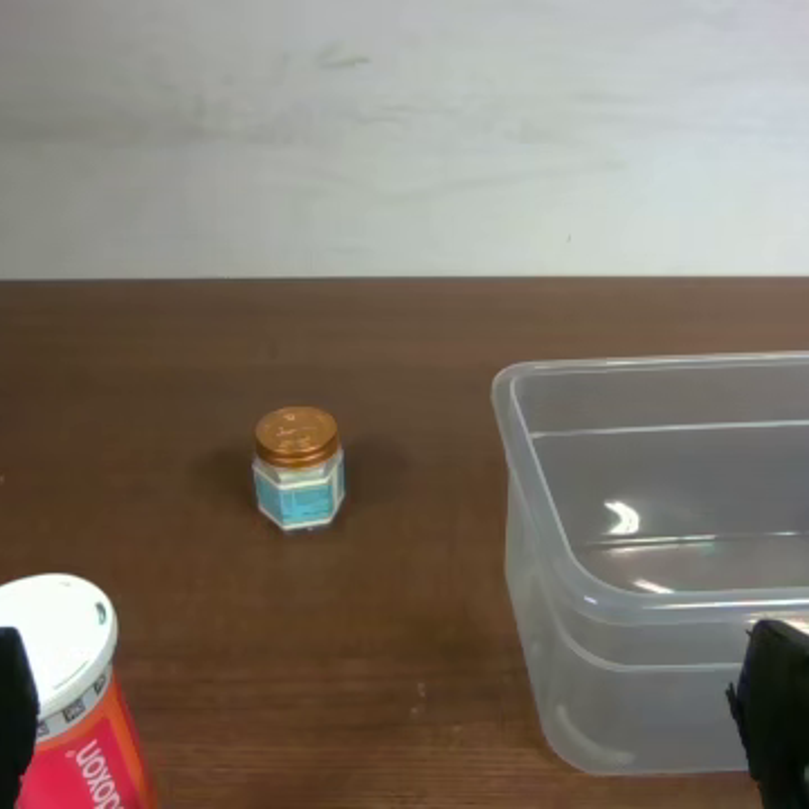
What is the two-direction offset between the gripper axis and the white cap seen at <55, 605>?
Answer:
Go 75 millimeters to the left and 39 millimeters down.
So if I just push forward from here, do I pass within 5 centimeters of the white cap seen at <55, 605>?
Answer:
No.
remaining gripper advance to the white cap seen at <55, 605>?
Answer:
55 millimeters ahead.
